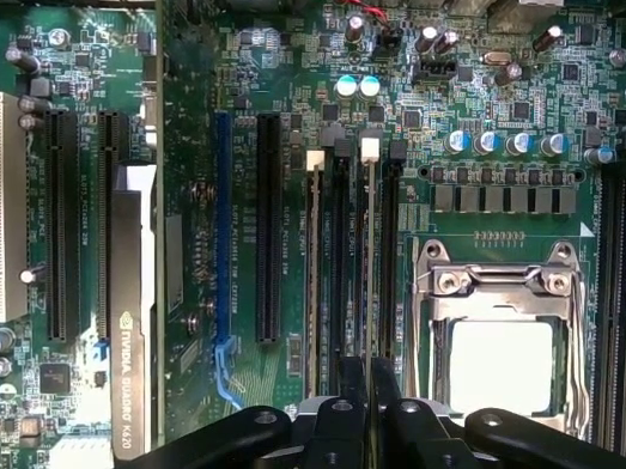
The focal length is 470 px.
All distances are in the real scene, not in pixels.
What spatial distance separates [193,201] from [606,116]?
0.17m

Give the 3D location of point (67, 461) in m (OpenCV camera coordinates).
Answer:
(-0.095, 0.088, 0.185)

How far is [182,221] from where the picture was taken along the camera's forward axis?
138mm

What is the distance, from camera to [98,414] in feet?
0.64

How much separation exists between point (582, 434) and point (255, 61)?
207mm

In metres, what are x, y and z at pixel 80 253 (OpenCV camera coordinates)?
(-0.093, 0.007, 0.192)

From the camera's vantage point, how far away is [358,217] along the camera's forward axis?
0.19 metres

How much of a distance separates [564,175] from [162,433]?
0.18 metres

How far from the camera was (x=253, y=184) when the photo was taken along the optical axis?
192mm

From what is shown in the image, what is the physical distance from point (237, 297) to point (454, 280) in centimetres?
8.8

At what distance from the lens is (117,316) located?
0.12 m

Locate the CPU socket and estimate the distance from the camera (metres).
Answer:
(499, 348), 0.190 metres

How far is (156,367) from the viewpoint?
127mm

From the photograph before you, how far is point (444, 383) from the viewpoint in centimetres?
19.1

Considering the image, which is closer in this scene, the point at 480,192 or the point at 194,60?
the point at 194,60

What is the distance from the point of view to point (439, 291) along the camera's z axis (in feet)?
0.62

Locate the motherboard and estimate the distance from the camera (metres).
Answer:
(511, 91), 0.191 metres

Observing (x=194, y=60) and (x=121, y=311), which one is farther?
(x=194, y=60)

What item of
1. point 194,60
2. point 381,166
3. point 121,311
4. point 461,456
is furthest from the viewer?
point 381,166

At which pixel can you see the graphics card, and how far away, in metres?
(133, 330), 0.124 metres
